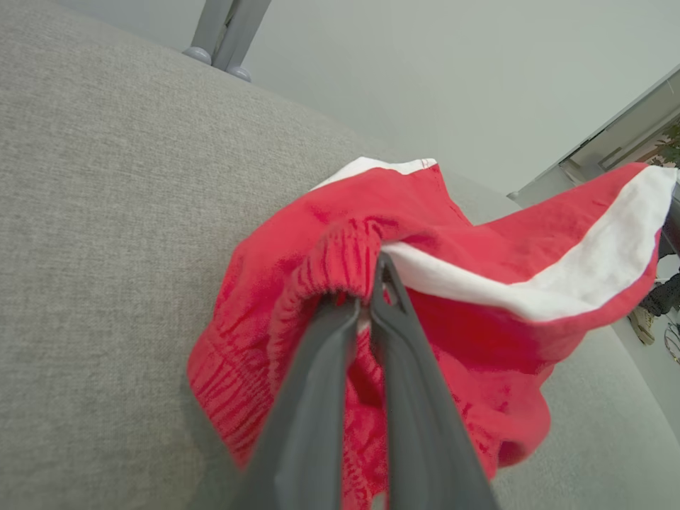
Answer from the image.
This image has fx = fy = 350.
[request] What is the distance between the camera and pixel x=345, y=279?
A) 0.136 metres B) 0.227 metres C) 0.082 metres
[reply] C)
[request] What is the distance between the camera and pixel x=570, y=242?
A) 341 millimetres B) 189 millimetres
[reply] B)
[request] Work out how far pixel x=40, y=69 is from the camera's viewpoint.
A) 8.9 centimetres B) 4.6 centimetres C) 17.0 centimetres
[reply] C)
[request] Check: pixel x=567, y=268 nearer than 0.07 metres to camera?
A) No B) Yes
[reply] A)
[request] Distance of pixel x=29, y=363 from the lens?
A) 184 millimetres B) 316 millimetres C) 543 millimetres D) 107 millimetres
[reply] D)
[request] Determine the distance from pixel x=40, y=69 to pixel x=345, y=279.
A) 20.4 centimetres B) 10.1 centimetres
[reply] A)
